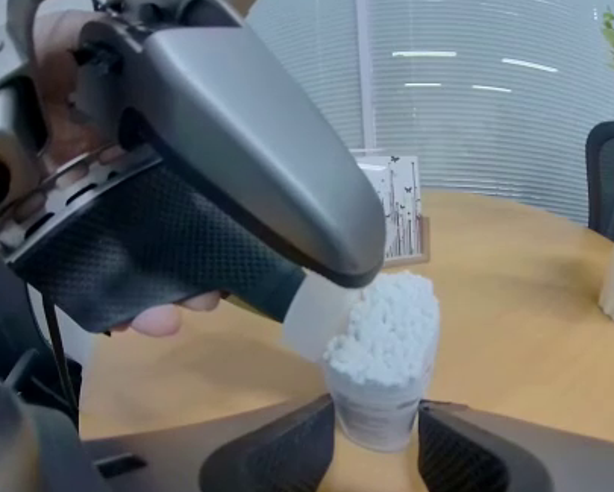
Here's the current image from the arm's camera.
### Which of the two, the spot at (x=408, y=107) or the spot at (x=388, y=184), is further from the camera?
the spot at (x=408, y=107)

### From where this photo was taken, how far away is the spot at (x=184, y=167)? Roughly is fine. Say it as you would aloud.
six centimetres

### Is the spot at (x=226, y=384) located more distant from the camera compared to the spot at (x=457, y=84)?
no

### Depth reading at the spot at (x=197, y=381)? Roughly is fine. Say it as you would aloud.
seventeen centimetres

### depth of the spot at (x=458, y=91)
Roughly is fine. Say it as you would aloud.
sixty-four centimetres

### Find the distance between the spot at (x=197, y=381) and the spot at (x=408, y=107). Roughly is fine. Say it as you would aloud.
ninety-six centimetres

